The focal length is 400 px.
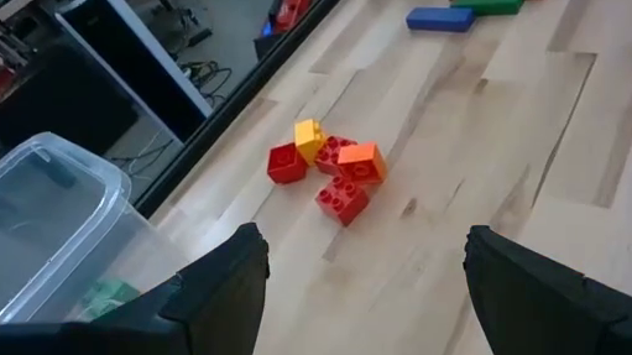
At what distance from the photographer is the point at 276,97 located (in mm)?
507

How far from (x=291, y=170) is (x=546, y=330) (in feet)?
1.052

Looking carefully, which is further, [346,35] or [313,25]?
[313,25]

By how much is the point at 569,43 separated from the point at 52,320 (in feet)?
1.486

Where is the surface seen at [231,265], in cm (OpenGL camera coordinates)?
(-1.6, -1.7, -8.0)

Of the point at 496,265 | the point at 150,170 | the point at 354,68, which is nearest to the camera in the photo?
the point at 496,265

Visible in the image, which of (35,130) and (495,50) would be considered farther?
(35,130)

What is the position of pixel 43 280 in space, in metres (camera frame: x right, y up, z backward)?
(-0.143, -0.054, -0.216)

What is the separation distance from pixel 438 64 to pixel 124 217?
0.329 metres

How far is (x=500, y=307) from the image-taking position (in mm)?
85

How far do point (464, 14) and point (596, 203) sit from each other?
0.256 metres

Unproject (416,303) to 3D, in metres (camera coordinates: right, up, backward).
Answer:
(0.069, -0.086, -0.272)

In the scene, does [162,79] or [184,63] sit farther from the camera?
[184,63]

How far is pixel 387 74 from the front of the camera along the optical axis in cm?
43.9

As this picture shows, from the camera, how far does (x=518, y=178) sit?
29.6 cm

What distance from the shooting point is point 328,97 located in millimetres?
459

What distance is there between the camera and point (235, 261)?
8.2 cm

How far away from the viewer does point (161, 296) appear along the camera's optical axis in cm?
6.8

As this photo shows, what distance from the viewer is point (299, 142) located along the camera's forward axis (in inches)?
14.93

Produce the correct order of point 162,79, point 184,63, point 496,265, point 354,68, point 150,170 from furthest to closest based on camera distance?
point 184,63 > point 150,170 > point 162,79 > point 354,68 > point 496,265

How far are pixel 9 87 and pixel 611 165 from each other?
2.636 metres

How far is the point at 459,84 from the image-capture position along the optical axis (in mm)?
382

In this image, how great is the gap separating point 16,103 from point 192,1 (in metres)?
1.903
